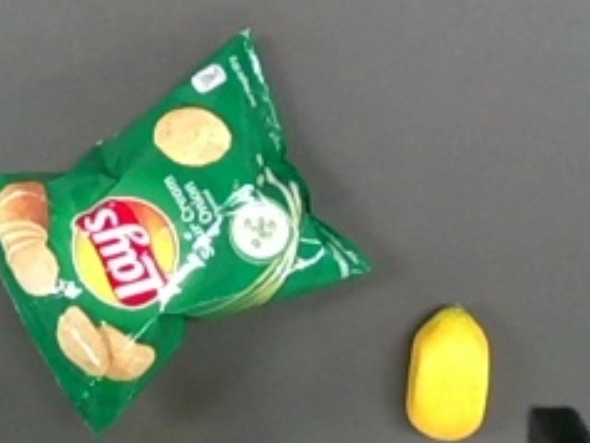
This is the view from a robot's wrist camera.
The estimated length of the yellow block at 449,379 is 7.8 cm.
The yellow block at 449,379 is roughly 4.5 cm across.
